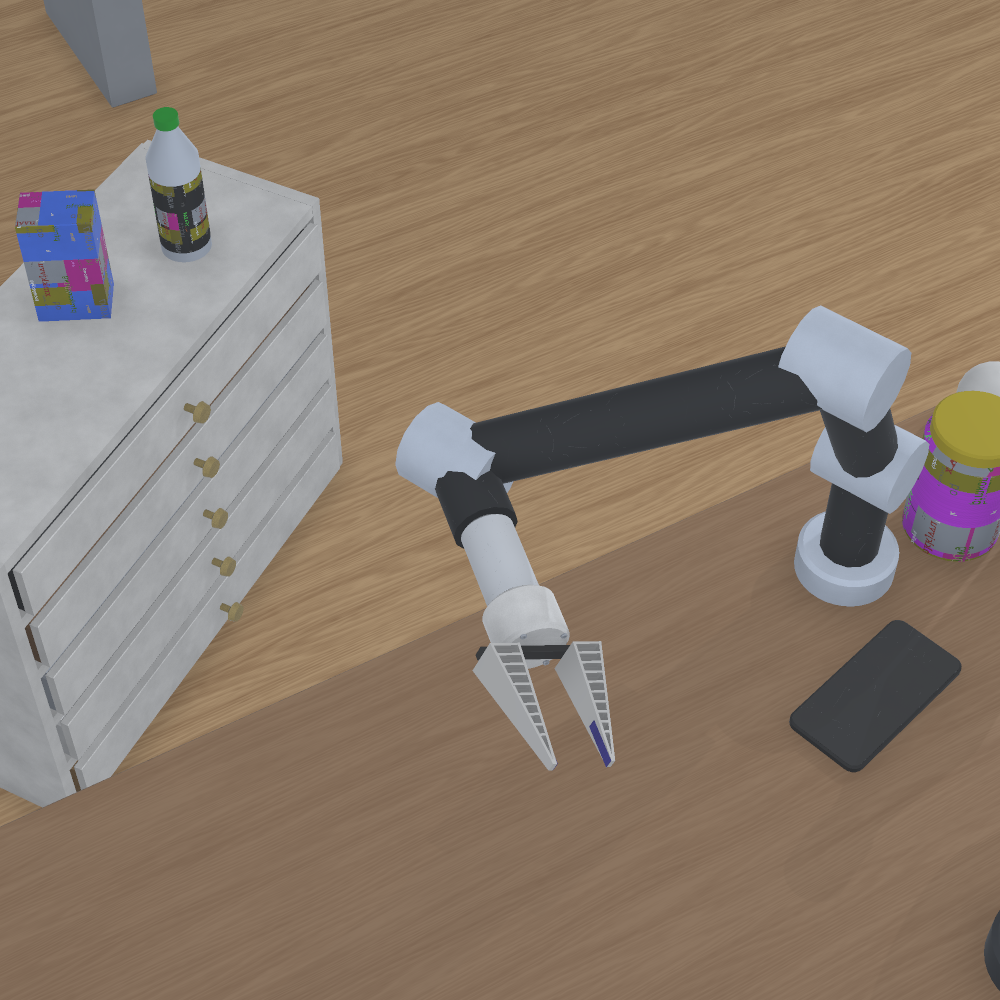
the jar near [958, 480] camera range	1.56 meters
depth separation the spot at pixel [815, 339] to the phone near [875, 695]	0.22 meters
less depth (the spot at pixel [706, 263] vs the spot at pixel [872, 350])	the spot at pixel [872, 350]
sensor-to-spot at pixel [996, 459] distance	1.54 meters
the spot at pixel [593, 694] vs the spot at pixel [985, 368] nearer camera	the spot at pixel [593, 694]
est. distance the jar near [958, 480] to the phone near [875, 695]	0.19 meters
depth reading for the spot at pixel [939, 182]	3.27 meters
